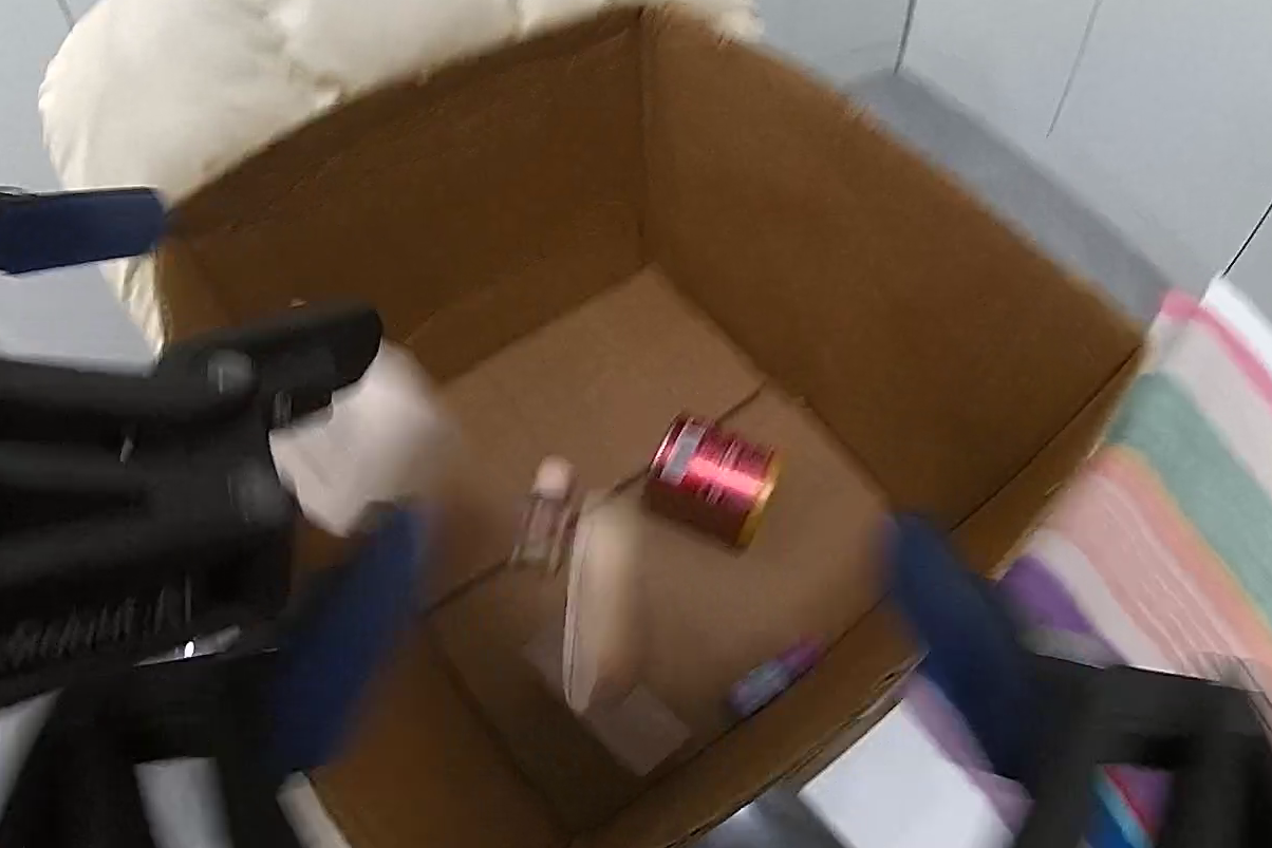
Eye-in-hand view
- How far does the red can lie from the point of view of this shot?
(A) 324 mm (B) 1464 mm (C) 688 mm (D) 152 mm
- (A)
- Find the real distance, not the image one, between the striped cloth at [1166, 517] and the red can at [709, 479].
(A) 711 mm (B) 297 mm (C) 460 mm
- (B)
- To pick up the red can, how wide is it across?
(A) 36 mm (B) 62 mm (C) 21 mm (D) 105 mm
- (B)
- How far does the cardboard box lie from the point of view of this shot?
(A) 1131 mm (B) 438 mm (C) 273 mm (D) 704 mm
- (B)
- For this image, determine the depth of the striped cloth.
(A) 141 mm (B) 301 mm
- (B)
